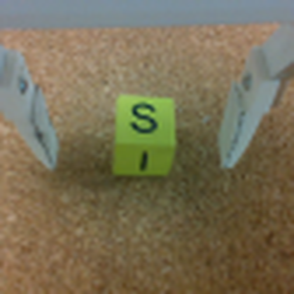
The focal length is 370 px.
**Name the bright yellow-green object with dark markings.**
It is a small cube with letters on its faces.

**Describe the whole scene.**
A small yellow-green cube with dark letters on it sits on a speckled brown surface that looks like cork. Two pale gripper fingers reach in from the left and right, with the cube between them. A plain grey-blue strip runs along the top of the picture.

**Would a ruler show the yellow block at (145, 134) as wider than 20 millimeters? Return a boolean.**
True

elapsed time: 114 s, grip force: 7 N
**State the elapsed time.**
The elapsed time is 114 s.

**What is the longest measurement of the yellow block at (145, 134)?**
Roughly 45 millimeters

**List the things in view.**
A lettered cube, two gripper fingers, a cork-like surface

